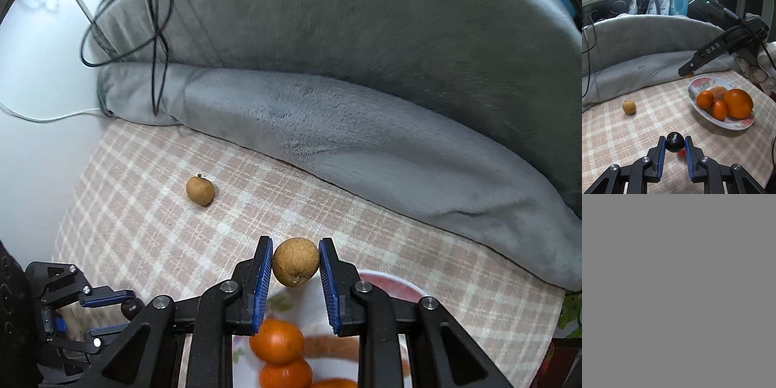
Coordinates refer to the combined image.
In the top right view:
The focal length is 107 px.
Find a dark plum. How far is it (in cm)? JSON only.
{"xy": [675, 141], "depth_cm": 11.8}
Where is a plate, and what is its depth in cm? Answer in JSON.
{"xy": [696, 85], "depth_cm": 25.9}
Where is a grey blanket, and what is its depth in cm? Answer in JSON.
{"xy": [636, 62], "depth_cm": 24.0}
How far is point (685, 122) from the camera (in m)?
0.212
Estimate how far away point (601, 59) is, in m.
0.198
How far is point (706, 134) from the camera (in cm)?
19.6
